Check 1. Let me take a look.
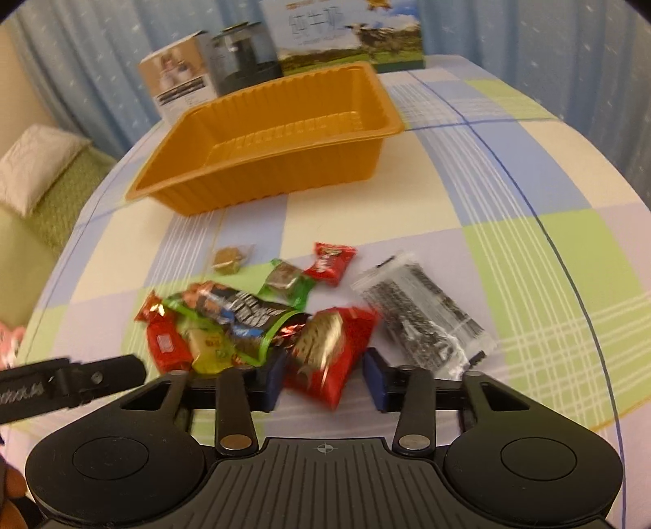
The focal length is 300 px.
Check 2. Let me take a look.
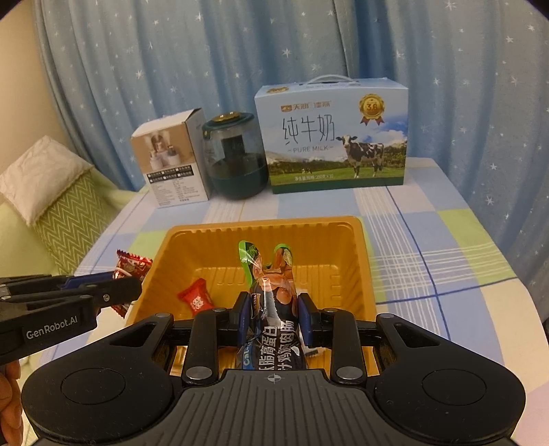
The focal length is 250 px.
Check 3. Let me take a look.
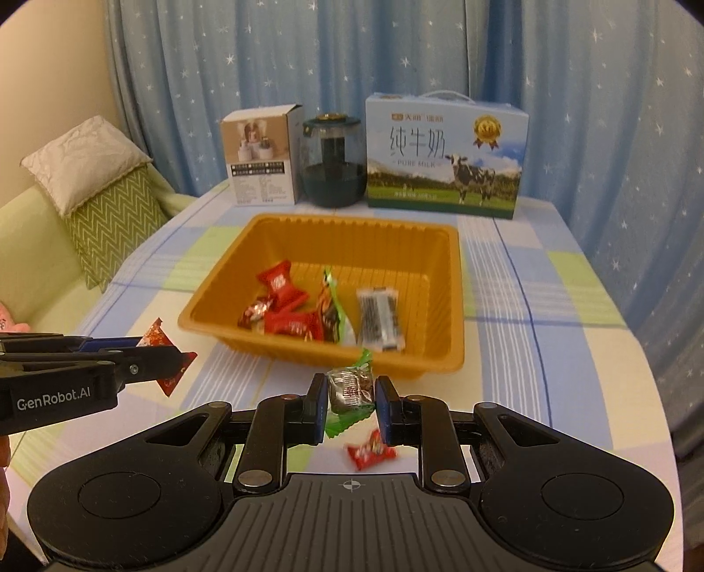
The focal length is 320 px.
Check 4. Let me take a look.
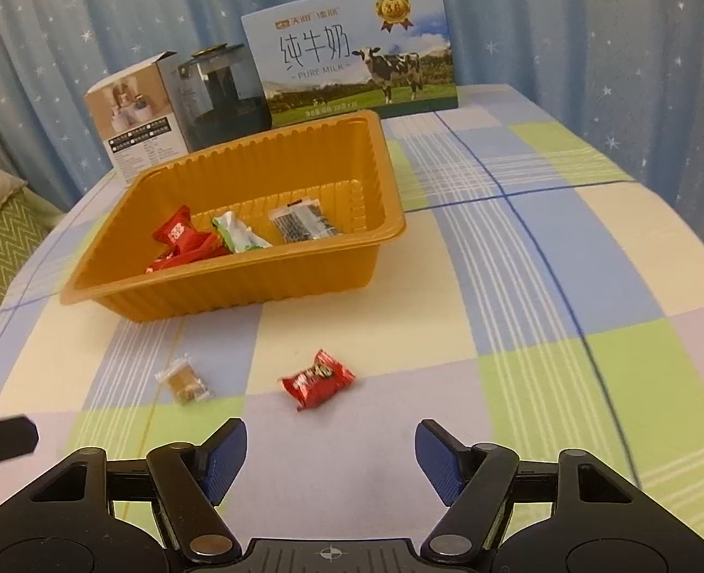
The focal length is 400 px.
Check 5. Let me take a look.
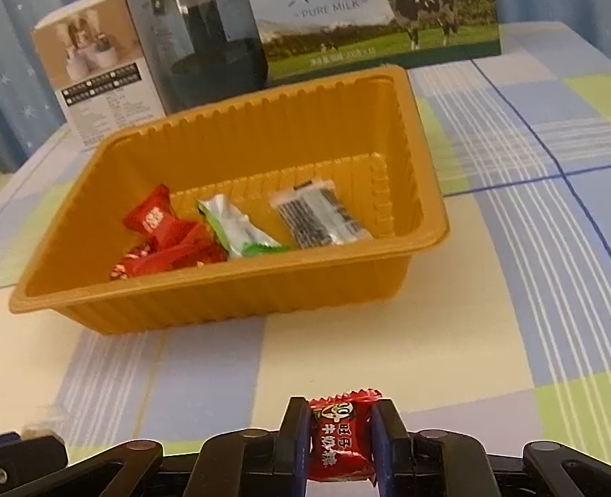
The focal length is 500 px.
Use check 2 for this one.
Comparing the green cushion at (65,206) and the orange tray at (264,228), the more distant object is the green cushion.
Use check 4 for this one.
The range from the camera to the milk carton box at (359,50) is 0.509 meters.
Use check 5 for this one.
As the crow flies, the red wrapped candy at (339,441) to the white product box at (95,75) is 0.598 meters.
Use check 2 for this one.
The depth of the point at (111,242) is 0.496 meters.
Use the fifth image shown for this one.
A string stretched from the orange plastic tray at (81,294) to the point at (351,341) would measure 0.161 meters.
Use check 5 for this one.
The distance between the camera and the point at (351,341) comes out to 0.288 meters.
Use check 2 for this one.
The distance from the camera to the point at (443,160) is 0.572 meters.
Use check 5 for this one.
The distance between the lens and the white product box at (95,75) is 0.583 meters.
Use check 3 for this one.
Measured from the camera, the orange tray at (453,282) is 0.324 meters away.
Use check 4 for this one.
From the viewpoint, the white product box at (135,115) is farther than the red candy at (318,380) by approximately 0.300 meters.
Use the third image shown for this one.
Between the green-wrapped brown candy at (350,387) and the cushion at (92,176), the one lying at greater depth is the cushion.
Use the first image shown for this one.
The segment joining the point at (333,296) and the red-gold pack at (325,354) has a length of 0.081 meters.
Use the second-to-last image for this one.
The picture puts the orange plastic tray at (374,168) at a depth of 0.312 meters.
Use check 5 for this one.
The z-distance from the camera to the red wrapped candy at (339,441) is 0.124 meters.
